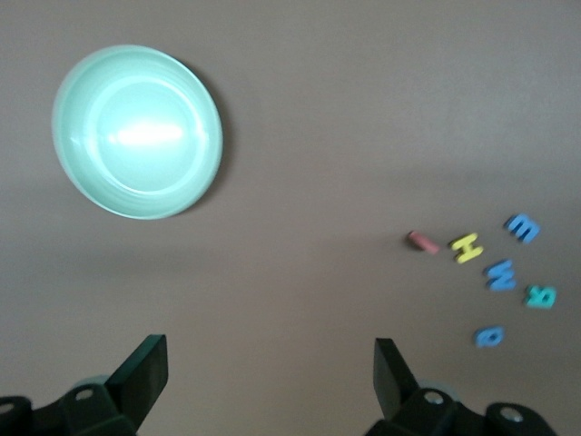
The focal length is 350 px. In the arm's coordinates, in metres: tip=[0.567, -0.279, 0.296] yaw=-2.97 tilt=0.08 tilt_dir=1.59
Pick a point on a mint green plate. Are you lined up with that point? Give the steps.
Mint green plate: at (138, 127)
Going straight down, the gripper lands at: (288, 230)
Offset right in the image ≈ -0.183 m
Offset up in the image ≈ 0.135 m
Image right, in the arm's axes = (cos(yaw), sin(yaw)) = (cos(-2.97), sin(-2.97)) = (-0.985, -0.171)
Image up, in the arm's axes = (-sin(yaw), cos(yaw)) = (0.171, -0.985)
Move = offset right · image right + offset up · image up = -0.183 · (-0.985, -0.171) + 0.135 · (0.171, -0.985) = (0.203, -0.102) m
New position = tip + move = (0.567, -0.279) + (0.203, -0.102) = (0.770, -0.381) m
Length of the move = √(0.203² + (-0.102)²) = 0.227 m
Lined up (within 0.02 m)? 0.227 ≥ 0.02, so no
